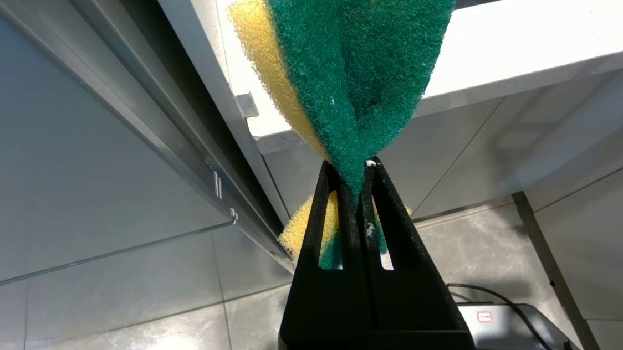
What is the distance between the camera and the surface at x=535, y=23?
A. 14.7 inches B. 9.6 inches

A.

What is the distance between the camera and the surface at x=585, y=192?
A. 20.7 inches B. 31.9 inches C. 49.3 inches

B.

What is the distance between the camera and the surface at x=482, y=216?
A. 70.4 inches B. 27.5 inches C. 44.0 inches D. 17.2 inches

C.

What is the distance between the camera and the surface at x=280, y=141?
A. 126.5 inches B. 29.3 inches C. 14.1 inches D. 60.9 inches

C.

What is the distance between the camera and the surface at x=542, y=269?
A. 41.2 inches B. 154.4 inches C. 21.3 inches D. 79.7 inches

A.

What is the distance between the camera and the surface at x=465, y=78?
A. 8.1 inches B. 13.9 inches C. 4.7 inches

B.

